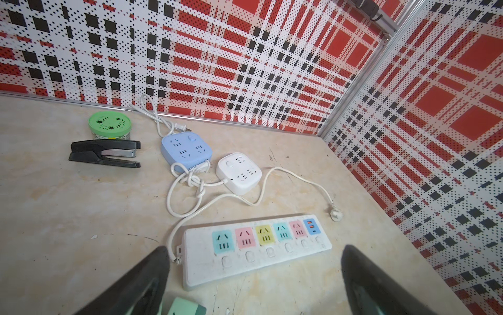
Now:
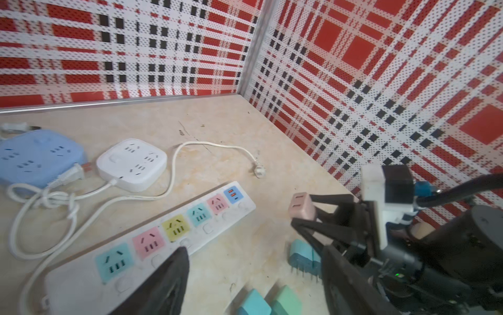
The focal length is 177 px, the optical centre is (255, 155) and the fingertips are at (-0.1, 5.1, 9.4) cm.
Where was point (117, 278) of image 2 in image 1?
[223, 255]
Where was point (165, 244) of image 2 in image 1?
[256, 245]
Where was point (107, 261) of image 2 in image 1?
[218, 239]
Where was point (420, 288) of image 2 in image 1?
out of view
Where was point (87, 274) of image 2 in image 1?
[206, 242]
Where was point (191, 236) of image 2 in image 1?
[275, 248]
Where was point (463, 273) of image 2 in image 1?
out of view
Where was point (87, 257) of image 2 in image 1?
[207, 229]
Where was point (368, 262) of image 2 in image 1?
out of view
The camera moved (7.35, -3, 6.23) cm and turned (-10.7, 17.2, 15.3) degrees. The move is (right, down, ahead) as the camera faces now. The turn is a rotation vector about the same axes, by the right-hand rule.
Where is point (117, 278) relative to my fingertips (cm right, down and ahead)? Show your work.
In image 1: (223, 255)
Lens distortion: small
Corrected for the turn = (223, 255) rotated by (10.7, -17.2, -15.3) degrees = (194, 233)
Disparity in x = 194 - 117 = 77 px
Pixels from centre = 194 - 255 = -61 px
Depth = (focal length * move right - pixels from centre * move ahead) / disparity = (177 * 7.35 - (-61) * 6.23) / 77 = (1300.95 - (-380.03)) / 77 = 1680.98 / 77 = 21.8 cm
Right of the camera ~ -17.0 cm
Down from the camera ~ 14.2 cm
Offset = (right, down, depth) - fingertips = (-17.0, 14.2, 21.8) - (-0.1, 5.1, 9.4) = (-16.9, 9.1, 12.4) cm
Would closing now pinch that exact spot? no
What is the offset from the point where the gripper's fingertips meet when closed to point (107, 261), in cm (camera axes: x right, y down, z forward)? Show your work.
In image 1: (218, 239)
Lens distortion: small
Corrected for the turn = (218, 239) rotated by (10.7, -17.2, -15.3) degrees = (184, 221)
Disparity in x = 184 - 107 = 77 px
Pixels from centre = 184 - 255 = -71 px
Depth = (focal length * move right - pixels from centre * move ahead) / disparity = (177 * 7.35 - (-71) * 6.23) / 77 = (1300.95 - (-442.33)) / 77 = 1743.28 / 77 = 22.6 cm
Right of the camera ~ -19.0 cm
Down from the camera ~ 12.7 cm
Offset = (right, down, depth) - fingertips = (-19.0, 12.7, 22.6) - (-0.1, 5.1, 9.4) = (-18.9, 7.6, 13.2) cm
Would closing now pinch that exact spot? no
